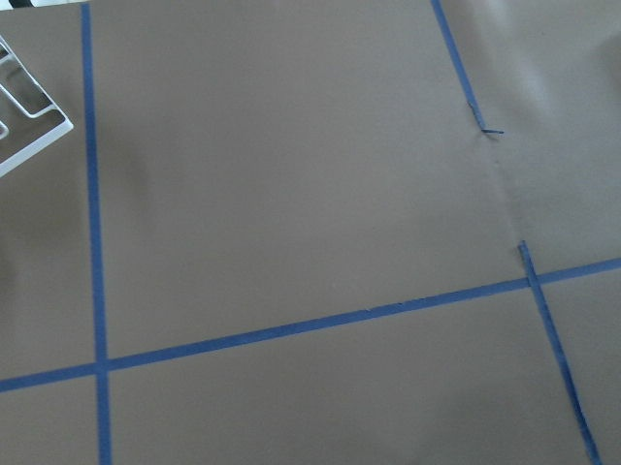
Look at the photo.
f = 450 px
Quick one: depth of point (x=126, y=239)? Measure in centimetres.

About 41.8 centimetres from the camera.

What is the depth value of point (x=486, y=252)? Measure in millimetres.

The camera is 445 millimetres from point (x=486, y=252).

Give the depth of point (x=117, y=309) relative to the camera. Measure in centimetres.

That's 39.8 centimetres.

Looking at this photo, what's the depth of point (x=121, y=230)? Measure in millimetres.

Roughly 421 millimetres from the viewpoint.

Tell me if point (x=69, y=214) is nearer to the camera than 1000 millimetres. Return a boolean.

true

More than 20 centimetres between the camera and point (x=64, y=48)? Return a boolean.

true

